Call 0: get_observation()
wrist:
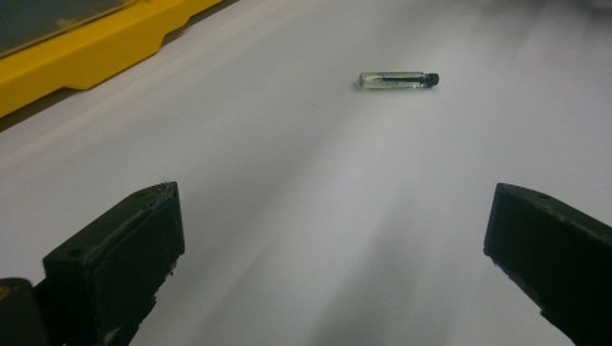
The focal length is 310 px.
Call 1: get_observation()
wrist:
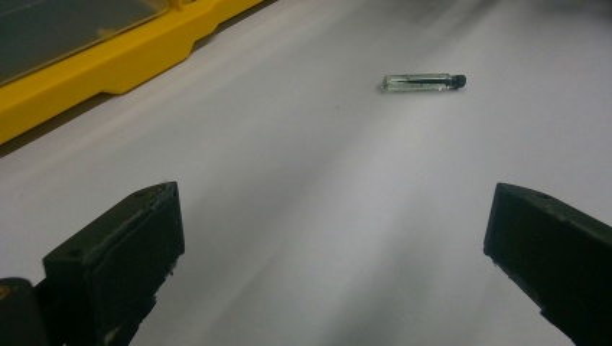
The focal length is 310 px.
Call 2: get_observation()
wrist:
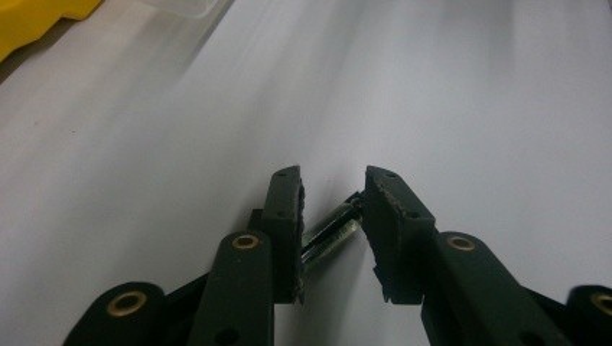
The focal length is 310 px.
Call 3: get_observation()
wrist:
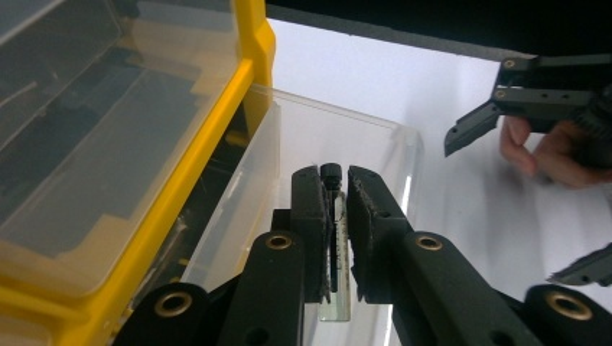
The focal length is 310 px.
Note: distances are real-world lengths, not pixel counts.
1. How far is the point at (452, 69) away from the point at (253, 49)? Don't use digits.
Twenty-eight centimetres.
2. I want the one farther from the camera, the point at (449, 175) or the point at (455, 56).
The point at (455, 56).
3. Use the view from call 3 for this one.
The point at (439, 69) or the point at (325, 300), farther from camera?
The point at (439, 69).
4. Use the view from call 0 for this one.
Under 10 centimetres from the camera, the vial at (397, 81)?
No.
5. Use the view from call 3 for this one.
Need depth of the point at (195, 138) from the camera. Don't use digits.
Thirteen centimetres.
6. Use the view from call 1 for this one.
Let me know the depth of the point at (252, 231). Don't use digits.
Fourteen centimetres.
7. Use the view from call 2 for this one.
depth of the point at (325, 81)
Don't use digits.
Fifteen centimetres.
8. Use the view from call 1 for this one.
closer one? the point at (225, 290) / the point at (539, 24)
The point at (225, 290).
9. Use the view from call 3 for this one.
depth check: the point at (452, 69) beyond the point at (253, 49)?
Yes.
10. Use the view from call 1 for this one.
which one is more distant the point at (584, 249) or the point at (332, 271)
The point at (332, 271).
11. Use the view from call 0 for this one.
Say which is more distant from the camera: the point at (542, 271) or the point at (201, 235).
The point at (201, 235).
